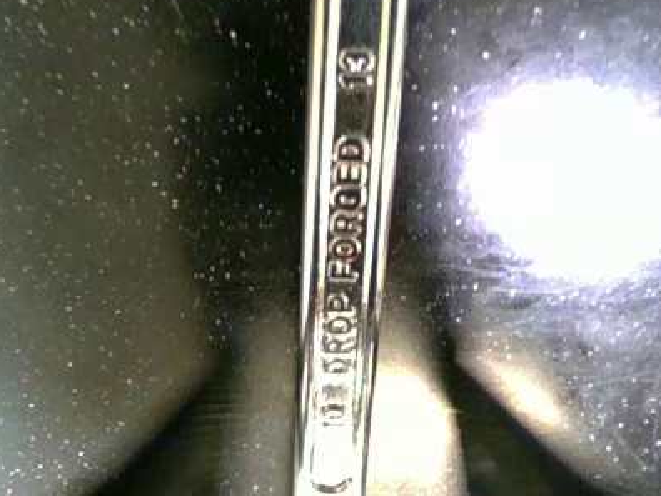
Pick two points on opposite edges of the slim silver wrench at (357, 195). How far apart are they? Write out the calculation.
Actual span ≈ 1.3 cm
Edge pixels: (306, 192), (389, 197)
Apparent span = √((389 − 306)² + (197 − 192)²) = 83 px
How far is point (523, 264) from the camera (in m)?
0.09
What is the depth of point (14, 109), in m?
0.08
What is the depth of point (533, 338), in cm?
9.4
